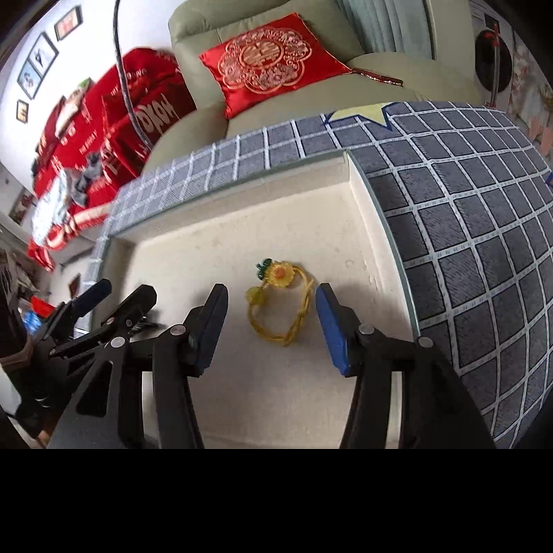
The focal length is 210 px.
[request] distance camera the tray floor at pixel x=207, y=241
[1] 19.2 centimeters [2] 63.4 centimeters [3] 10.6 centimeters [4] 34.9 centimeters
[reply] [1]
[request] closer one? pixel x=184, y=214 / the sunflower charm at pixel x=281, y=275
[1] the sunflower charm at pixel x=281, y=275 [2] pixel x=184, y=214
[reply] [1]
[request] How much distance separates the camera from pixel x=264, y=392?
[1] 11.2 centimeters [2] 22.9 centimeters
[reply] [1]
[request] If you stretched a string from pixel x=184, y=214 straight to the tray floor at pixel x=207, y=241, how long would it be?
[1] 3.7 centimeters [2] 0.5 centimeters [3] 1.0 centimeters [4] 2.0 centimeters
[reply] [1]
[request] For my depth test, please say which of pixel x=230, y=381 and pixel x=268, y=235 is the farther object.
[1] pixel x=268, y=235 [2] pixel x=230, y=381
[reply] [1]
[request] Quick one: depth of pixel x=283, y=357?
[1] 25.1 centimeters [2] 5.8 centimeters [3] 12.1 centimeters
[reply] [3]
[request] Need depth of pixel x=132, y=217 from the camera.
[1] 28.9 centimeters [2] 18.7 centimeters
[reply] [1]
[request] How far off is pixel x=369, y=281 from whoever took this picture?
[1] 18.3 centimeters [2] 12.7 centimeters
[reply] [2]
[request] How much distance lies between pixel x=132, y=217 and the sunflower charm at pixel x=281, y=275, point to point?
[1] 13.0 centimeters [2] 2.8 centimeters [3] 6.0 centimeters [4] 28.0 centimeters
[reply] [4]
